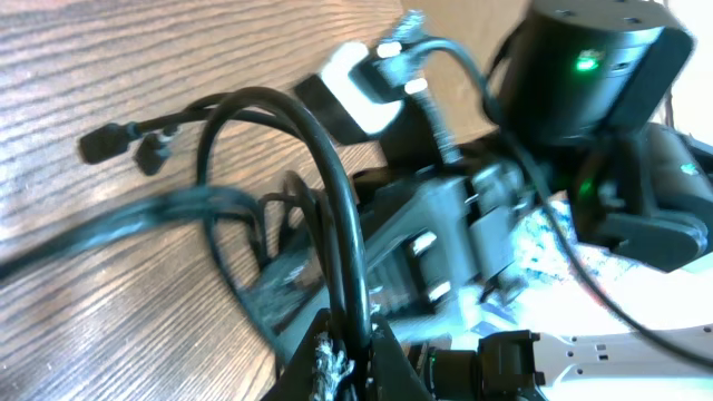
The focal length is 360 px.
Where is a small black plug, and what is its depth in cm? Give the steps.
Location: (105, 143)
Endpoints: (102, 127), (114, 155)
Size in the image = sqrt((114 - 102)^2 + (155 - 127)^2) = 30 px
Real size ≈ 1.7 cm
Distance = focal length * real size / size in the image = 360 * 1.7 / 30 = 20.4 cm
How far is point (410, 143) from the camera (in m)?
0.173
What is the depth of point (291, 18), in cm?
41.1
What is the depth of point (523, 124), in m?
0.176
